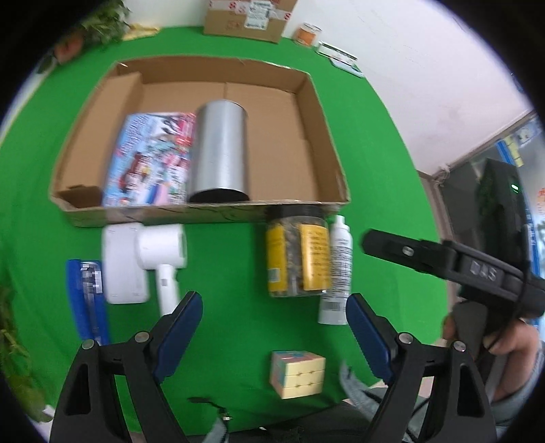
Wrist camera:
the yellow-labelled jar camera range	22.1 centimetres
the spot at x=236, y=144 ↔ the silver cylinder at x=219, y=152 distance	2.1 centimetres
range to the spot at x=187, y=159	23.4 centimetres
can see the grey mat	nope
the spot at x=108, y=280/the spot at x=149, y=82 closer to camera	the spot at x=108, y=280
